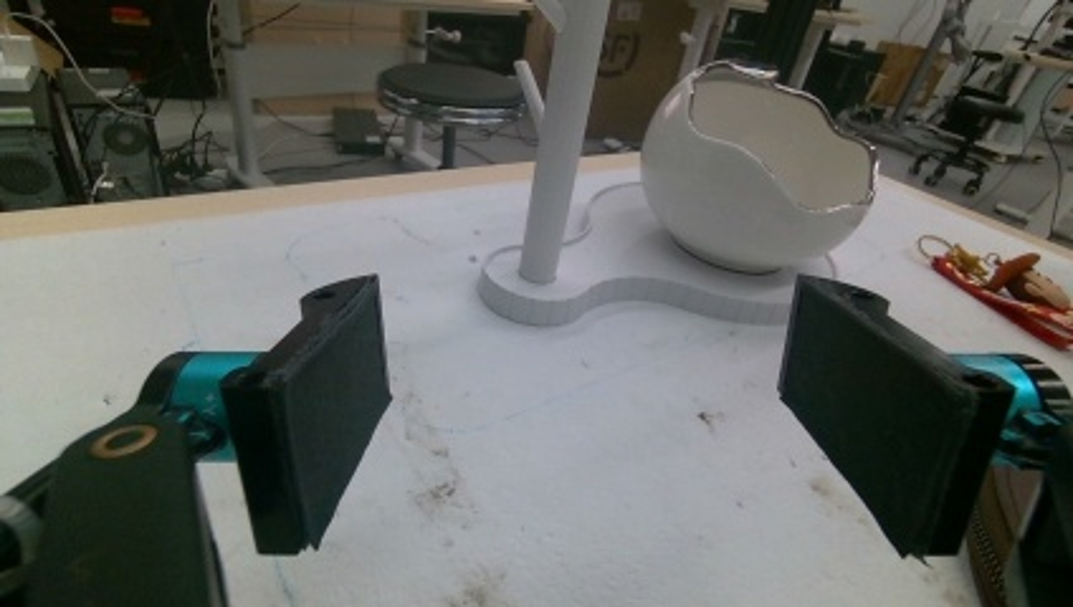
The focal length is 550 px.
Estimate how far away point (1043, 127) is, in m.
3.25
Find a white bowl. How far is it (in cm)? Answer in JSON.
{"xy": [757, 178], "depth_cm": 27.2}
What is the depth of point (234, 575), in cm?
14.9
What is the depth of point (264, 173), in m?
1.80
